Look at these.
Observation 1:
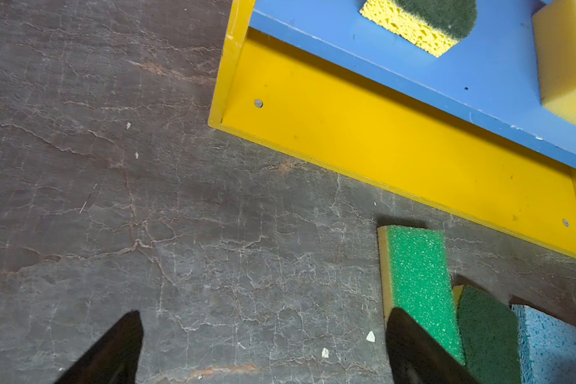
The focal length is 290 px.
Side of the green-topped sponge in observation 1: right.
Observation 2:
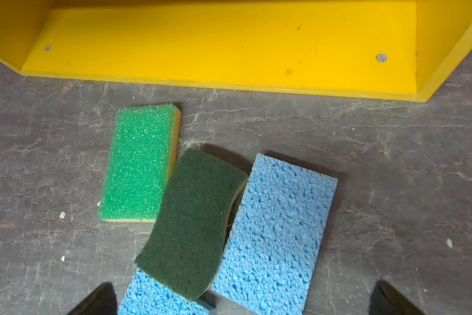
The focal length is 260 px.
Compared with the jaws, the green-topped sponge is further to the left in the image.
